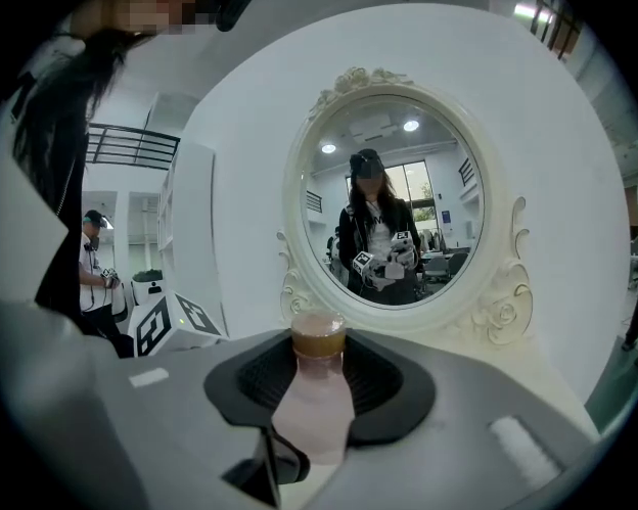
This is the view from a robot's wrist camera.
- farther target (the point at (206, 288), the point at (402, 319)): point at (206, 288)
- the point at (236, 273) camera depth (m): 0.728
- distance camera to the point at (307, 237) (m): 0.434
- the point at (237, 330) z-depth (m): 0.805
- measured depth of the point at (297, 122) (m): 0.428
- the point at (365, 132) camera range (m): 0.331
